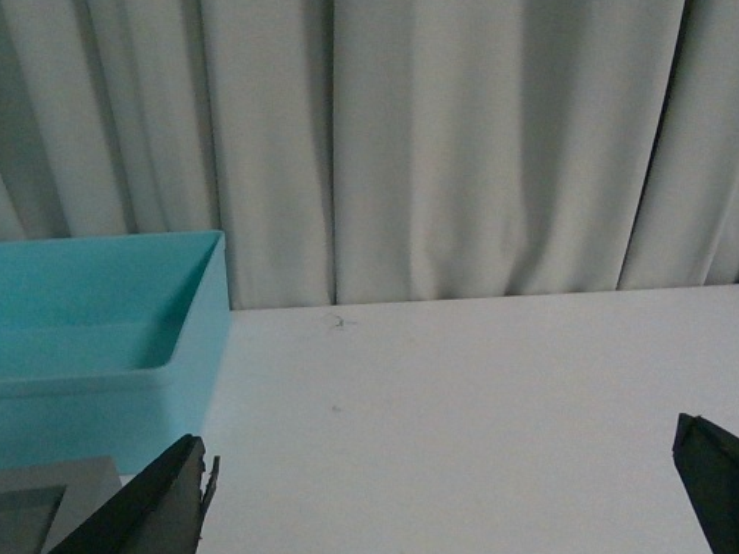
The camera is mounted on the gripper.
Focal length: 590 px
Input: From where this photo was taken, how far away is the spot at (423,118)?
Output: Close to 55.2 centimetres.
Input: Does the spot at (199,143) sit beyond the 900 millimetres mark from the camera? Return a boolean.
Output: false
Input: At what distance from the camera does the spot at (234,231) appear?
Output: That's 59.3 centimetres.
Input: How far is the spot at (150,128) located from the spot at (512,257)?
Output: 40.0 centimetres or so.
